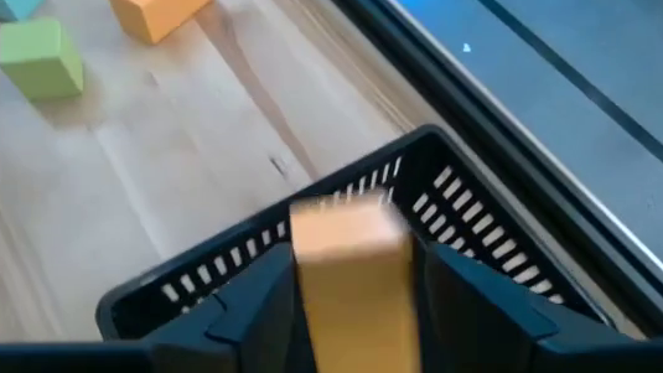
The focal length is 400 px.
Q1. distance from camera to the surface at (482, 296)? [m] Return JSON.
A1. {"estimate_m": 0.074}

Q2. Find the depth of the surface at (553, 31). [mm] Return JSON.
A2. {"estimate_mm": 1735}

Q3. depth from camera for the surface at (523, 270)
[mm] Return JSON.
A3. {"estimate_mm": 172}

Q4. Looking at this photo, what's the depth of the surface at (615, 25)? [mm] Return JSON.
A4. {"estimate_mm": 1810}

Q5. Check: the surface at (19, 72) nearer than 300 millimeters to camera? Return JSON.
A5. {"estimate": true}

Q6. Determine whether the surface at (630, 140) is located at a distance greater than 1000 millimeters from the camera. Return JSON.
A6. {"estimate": true}

